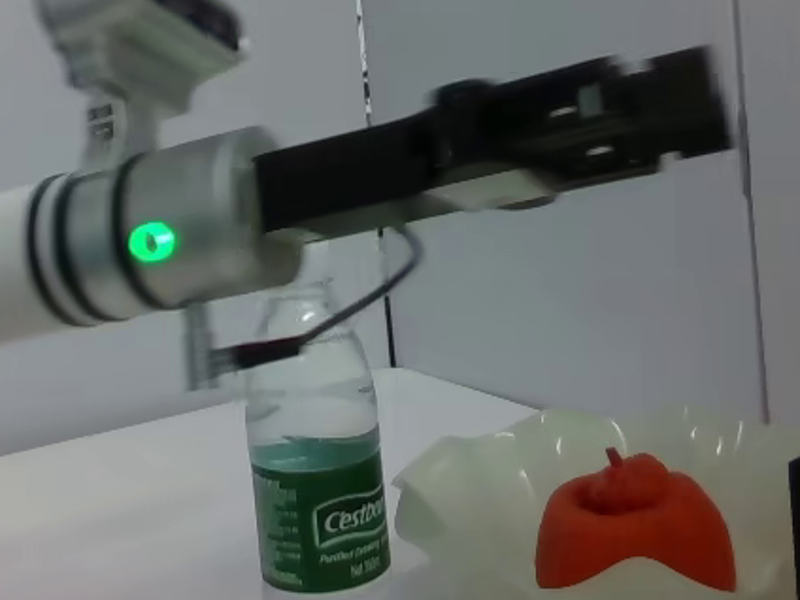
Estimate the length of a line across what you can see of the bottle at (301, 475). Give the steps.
Actual size ≈ 5.7 cm
Edges: (253, 480), (379, 469)
Size in the image = √((379 - 253)² + (480 - 469)²) = 126 px
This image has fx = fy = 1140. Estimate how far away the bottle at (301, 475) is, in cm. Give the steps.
Distance from the camera = focal length × actual size / size in the image = 1140 × 5.7 / 126 = 51.6 cm
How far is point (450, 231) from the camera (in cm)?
93.0
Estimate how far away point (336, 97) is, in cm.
100.9
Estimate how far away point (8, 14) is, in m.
0.90
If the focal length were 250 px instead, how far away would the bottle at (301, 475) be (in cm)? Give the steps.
Distance from the camera = focal length × actual size / size in the image = 250 × 5.7 / 126 = 11.3 cm
